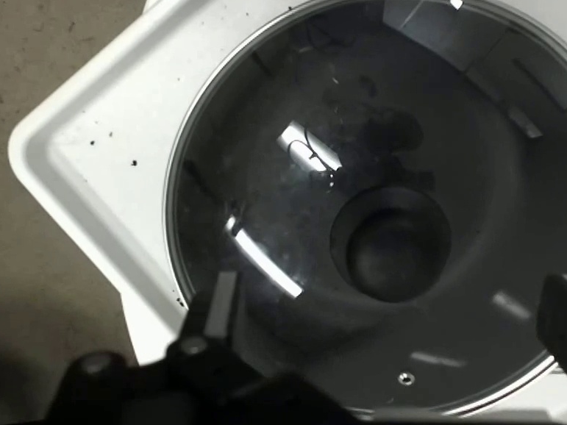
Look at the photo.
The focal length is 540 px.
Input: What's the distance from my viewpoint to the spot at (161, 382)? Round it.
Output: Roughly 0.11m.
Input: I need to know which is nearer the camera, the spot at (137, 251) or the spot at (23, 270).
Output: The spot at (137, 251).
Input: depth from camera for the spot at (48, 87)
Round it.
Output: Roughly 1.18m.
Input: How far does the spot at (426, 92) sit from the spot at (23, 270)? Round it.
Output: Roughly 1.22m.
